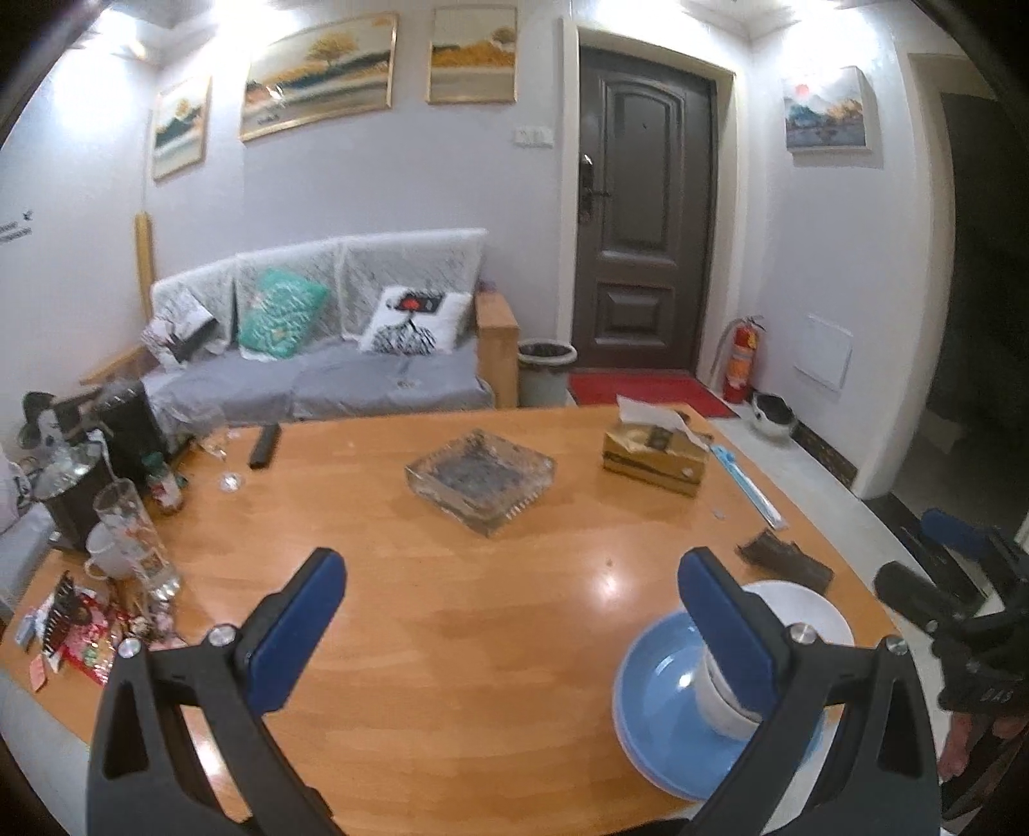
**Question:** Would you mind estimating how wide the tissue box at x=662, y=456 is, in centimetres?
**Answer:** 8.3 cm

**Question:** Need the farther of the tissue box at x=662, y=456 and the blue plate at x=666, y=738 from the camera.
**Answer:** the tissue box

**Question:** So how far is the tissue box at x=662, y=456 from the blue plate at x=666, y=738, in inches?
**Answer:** 15.1 in

